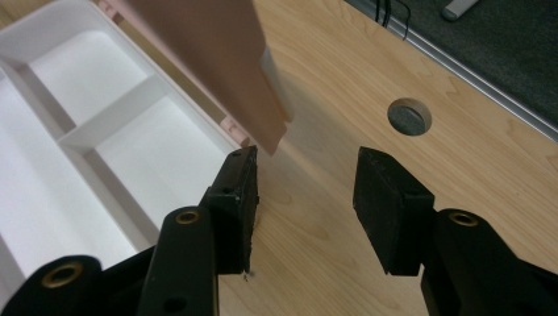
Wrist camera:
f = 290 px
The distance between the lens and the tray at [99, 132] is 18.9 cm.
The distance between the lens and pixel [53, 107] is 20.8 cm.
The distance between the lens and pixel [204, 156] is 19.3 cm.
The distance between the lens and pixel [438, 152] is 30.7 cm.
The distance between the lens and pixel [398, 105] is 32.9 cm.
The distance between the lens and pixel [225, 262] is 7.6 cm.
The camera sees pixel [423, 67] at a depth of 34.8 cm.
